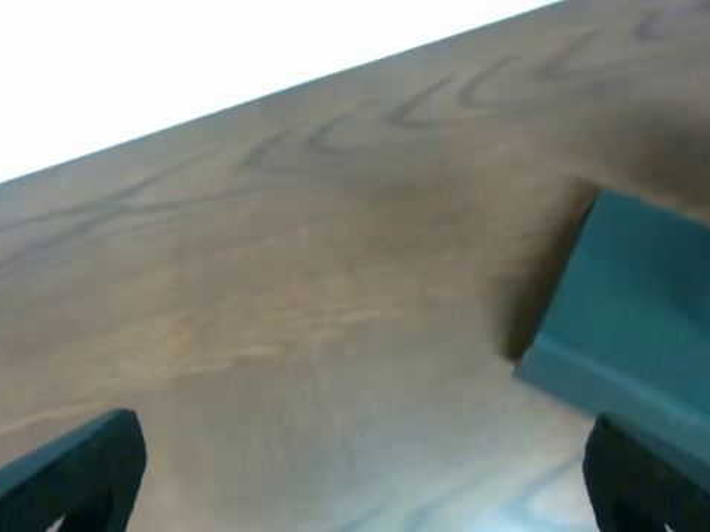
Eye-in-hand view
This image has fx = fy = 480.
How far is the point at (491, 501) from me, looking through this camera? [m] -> about 0.466 m
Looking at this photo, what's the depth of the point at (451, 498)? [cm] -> about 47.3 cm
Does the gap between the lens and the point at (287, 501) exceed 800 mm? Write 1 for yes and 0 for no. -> 0
